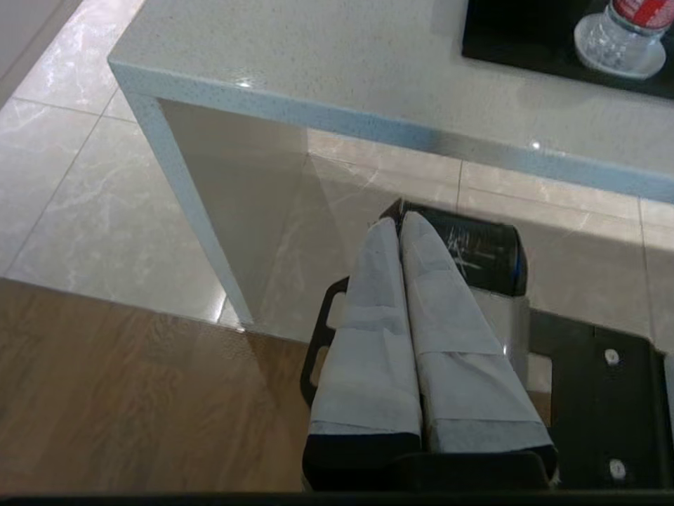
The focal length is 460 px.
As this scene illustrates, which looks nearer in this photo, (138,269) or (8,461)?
(8,461)

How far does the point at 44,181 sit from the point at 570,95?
1532 mm

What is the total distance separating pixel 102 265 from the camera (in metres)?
1.383

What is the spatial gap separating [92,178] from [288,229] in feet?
2.128

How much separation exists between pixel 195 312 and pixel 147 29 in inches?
36.59

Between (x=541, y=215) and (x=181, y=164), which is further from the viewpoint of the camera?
(x=541, y=215)

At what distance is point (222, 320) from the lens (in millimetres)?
1314

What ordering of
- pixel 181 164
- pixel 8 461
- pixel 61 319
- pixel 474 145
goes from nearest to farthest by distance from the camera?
pixel 474 145, pixel 181 164, pixel 8 461, pixel 61 319

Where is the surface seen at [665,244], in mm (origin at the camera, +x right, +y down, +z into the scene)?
(1115, -30, 1495)

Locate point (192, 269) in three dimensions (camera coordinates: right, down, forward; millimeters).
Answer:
(-424, 48, 1383)

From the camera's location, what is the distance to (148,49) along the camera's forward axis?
501 millimetres

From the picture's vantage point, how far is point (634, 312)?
1.395 m

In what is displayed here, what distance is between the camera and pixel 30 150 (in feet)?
5.007

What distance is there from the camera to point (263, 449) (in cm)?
117.0

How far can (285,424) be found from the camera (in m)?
1.198

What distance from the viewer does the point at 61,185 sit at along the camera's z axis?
1.475 m

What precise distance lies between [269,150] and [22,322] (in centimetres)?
85.5

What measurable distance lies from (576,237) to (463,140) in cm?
123.8

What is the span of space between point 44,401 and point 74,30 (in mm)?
1358

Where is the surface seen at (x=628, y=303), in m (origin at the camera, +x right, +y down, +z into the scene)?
(0.925, 0.161, 1.406)

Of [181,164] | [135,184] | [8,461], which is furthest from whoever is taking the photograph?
[135,184]

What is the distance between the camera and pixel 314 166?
154.6 cm
